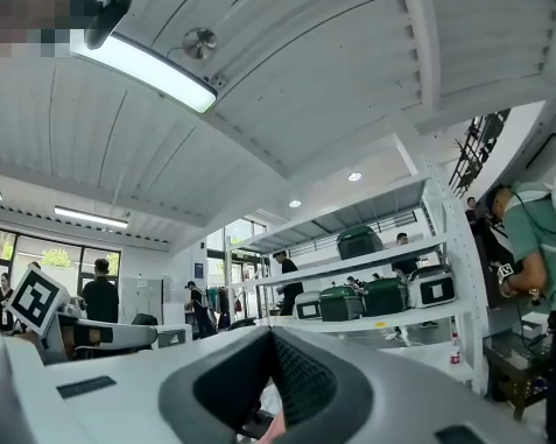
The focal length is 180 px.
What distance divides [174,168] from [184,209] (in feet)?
3.553

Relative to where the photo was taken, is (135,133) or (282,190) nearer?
(135,133)

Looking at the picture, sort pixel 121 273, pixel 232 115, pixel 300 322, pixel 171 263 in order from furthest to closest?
pixel 171 263, pixel 121 273, pixel 232 115, pixel 300 322

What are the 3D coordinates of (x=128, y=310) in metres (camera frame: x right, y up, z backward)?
(-3.183, -1.794, -2.752)

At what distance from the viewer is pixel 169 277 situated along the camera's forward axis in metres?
3.818

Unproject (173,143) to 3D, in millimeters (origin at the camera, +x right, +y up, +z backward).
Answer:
(-1106, 860, -1668)

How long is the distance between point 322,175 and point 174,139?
1706 millimetres

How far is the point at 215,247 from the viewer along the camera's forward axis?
5.243 metres

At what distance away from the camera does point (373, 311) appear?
40.53 inches

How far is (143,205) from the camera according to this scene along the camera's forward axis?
245.8 cm

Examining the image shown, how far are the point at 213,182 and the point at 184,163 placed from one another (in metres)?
0.504

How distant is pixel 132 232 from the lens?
11.307ft

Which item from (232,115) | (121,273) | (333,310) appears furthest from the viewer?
(121,273)

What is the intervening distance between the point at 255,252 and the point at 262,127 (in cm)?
145.3

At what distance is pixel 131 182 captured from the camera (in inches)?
79.34

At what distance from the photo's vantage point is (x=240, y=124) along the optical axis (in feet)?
5.356

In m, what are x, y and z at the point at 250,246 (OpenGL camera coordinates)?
(-0.313, -0.271, -1.931)

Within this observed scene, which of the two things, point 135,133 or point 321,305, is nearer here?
point 321,305

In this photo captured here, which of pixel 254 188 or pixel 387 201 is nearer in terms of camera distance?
pixel 387 201

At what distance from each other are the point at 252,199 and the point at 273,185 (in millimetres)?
397

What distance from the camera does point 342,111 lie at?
1.581 meters

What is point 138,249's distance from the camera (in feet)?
12.065

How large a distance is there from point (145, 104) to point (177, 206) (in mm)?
1889
